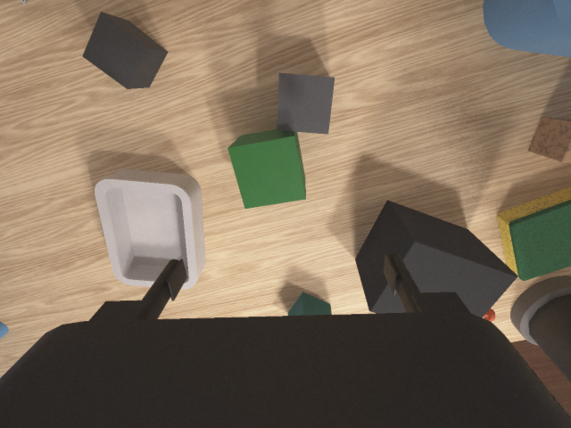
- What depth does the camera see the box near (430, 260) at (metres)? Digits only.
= 0.21
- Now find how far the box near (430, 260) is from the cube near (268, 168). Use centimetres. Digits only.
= 14
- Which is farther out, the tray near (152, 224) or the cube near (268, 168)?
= tray
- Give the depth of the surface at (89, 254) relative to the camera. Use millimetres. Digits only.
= 320
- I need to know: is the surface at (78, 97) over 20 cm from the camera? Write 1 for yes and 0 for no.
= 1
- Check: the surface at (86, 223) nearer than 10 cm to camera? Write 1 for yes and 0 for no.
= 0
